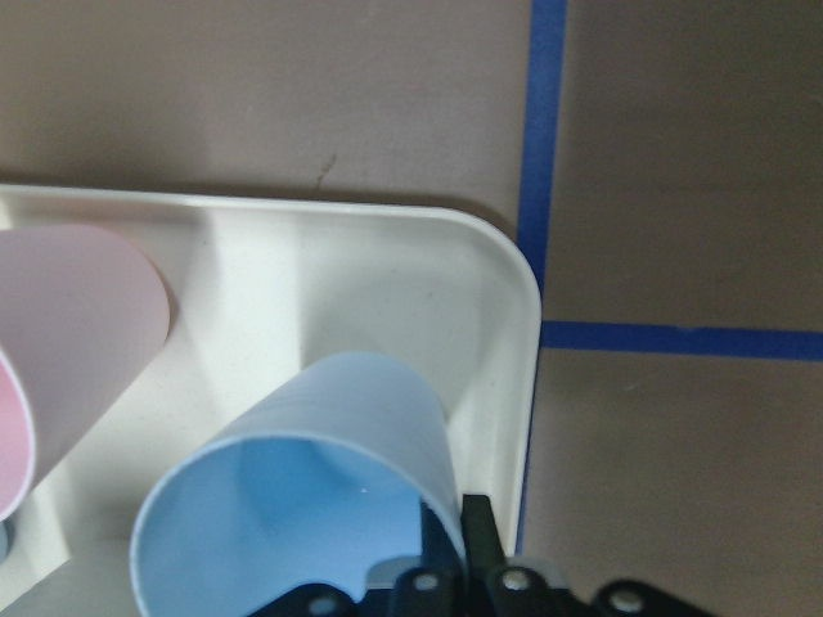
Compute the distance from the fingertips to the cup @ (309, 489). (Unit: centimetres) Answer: 6.1 cm
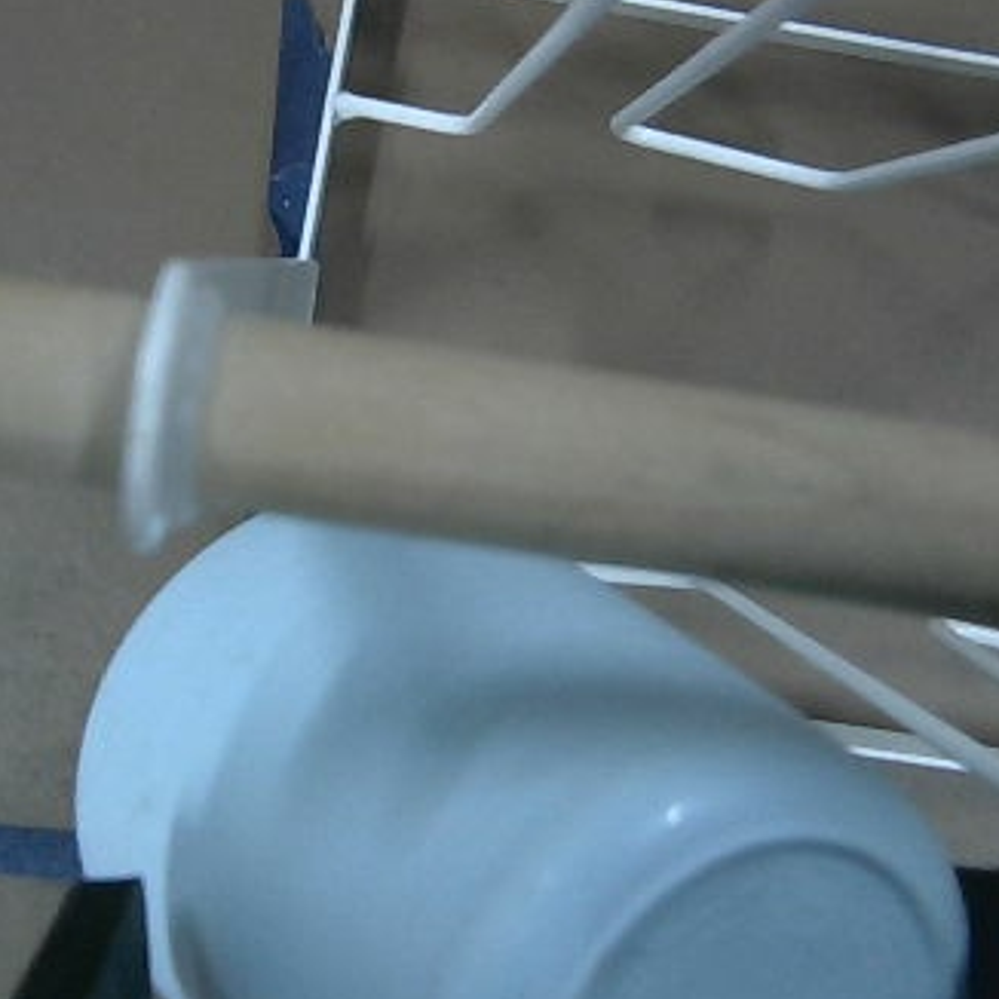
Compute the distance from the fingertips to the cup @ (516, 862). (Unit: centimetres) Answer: 5.6 cm
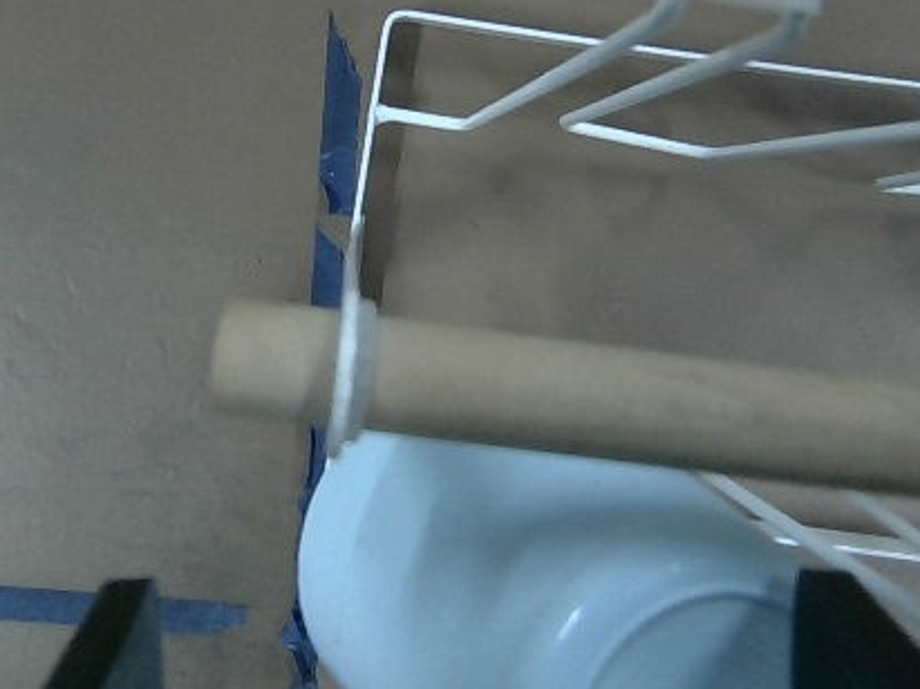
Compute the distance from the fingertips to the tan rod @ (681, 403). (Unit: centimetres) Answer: 6.2 cm
